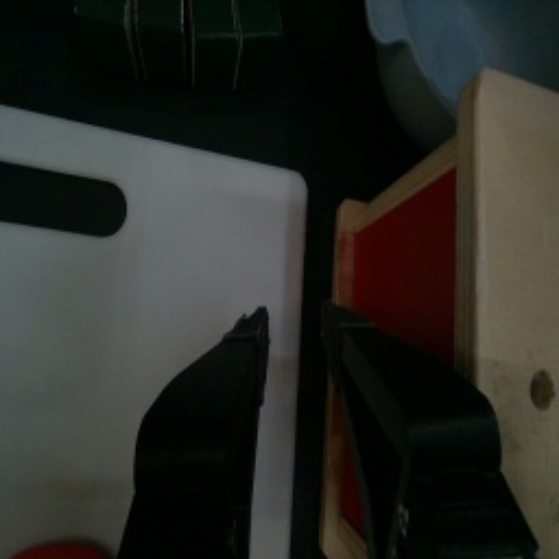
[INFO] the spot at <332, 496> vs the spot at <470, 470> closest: the spot at <470, 470>
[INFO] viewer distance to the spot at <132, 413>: 176 mm
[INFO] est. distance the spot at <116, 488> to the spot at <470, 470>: 162 mm
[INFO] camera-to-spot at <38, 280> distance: 178 mm
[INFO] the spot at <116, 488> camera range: 168 mm
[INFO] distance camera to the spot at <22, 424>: 164 mm
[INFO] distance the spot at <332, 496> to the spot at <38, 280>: 184 mm
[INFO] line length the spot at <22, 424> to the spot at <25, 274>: 57 mm
